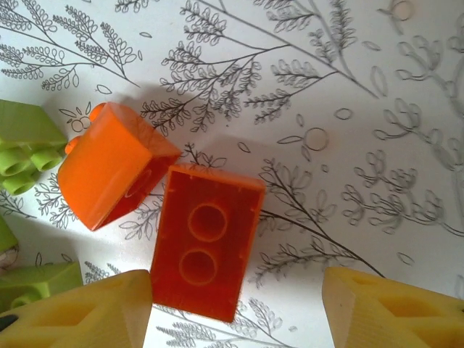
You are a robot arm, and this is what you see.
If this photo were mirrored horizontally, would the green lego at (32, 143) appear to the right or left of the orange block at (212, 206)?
right
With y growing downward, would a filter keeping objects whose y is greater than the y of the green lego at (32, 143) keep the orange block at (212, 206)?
yes
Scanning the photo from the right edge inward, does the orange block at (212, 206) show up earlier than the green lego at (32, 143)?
yes
